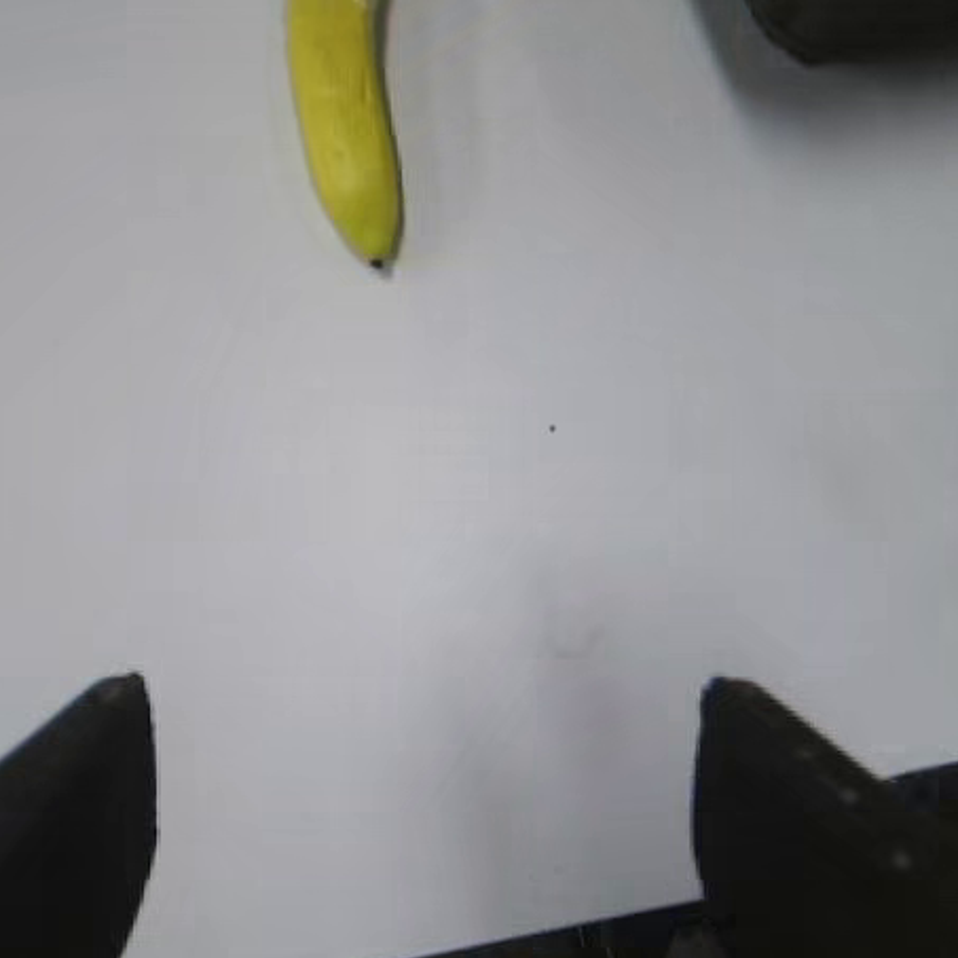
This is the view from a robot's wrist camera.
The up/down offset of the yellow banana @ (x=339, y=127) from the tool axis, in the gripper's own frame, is 60 millimetres up.
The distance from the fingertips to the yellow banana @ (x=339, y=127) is 278 millimetres.
